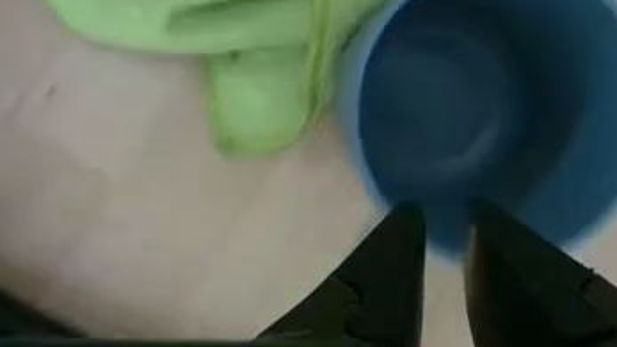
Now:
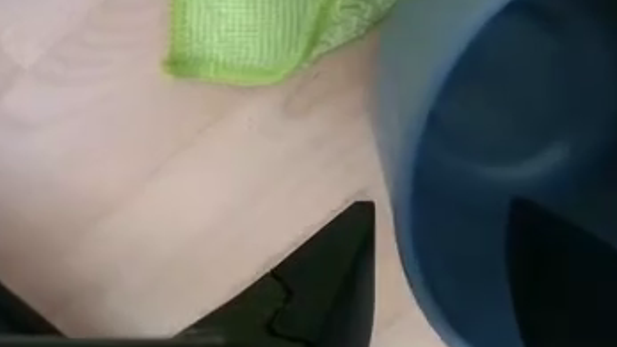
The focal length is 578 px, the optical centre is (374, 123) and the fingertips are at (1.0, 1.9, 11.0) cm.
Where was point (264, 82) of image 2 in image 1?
[286, 143]
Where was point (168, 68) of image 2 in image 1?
[219, 150]
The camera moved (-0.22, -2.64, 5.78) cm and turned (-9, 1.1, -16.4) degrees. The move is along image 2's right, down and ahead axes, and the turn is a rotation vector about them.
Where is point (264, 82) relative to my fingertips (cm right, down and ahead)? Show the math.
Same point in image 1: (286, 143)
Lens distortion: small
With the camera's turn undone = (286, 143) rotated by (9, -1.1, 16.4) degrees = (285, 25)
Parallax in y = 25 - 82 = -57 px
Pixels from centre = 25 - 123 = -98 px
Depth = (focal length × move down - pixels from centre × move ahead) / parallax = (578 × (-2.64) - (-98) × 5.78) / (-57) = (-1525.92 - (-566.44)) / (-57) = -959.48 / (-57) = 16.8 cm
Right of the camera = (x - centre x) × depth / focal length = (264 - 374) × 16.8 / 578 = -3.2 cm
Down from the camera = (y - centre y) × depth / focal length = (82 - 123) × 16.8 / 578 = -1.2 cm
From the fingertips = (right, down, depth) - fingertips = (-3.2, -1.2, 16.8) - (1.0, 1.9, 11.0) = (-4.2, -3.1, 5.8) cm
Would the fingertips close on that exact spot? no
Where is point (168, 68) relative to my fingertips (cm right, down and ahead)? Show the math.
Same point in image 1: (219, 150)
Lens distortion: small
With the camera's turn undone = (219, 150) rotated by (9, -1.1, 16.4) degrees = (217, 13)
Parallax in y = 13 - 68 = -55 px
Pixels from centre = 13 - 123 = -110 px
Depth = (focal length × move down - pixels from centre × move ahead) / parallax = (578 × (-2.64) - (-110) × 5.78) / (-55) = (-1525.92 - (-635.8)) / (-55) = -890.12 / (-55) = 16.2 cm
Right of the camera = (x - centre x) × depth / focal length = (168 - 374) × 16.2 / 578 = -5.8 cm
Down from the camera = (y - centre y) × depth / focal length = (68 - 123) × 16.2 / 578 = -1.5 cm
From the fingertips = (right, down, depth) - fingertips = (-5.8, -1.5, 16.2) - (1.0, 1.9, 11.0) = (-6.8, -3.4, 5.2) cm
Would the fingertips close on that exact spot? no
